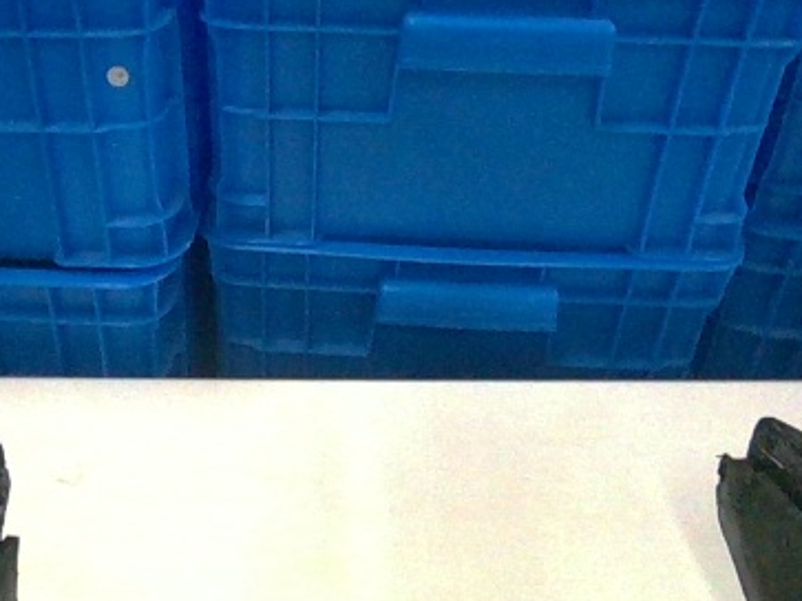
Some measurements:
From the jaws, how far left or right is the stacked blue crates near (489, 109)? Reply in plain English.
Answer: From here, 9.3 cm to the right.
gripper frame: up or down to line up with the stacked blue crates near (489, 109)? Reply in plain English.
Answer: It's down.
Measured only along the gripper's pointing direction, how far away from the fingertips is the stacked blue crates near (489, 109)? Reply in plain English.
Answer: The stacked blue crates near (489, 109): 36.1 cm.
